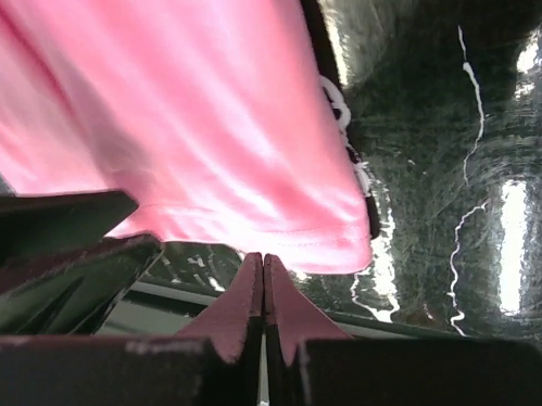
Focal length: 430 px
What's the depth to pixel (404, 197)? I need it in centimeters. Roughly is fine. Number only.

16

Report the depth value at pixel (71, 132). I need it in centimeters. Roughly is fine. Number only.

21

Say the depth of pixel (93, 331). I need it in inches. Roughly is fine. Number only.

7

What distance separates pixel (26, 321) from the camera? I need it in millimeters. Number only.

157

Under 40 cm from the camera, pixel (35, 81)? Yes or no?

Yes.

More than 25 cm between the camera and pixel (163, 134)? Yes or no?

No.

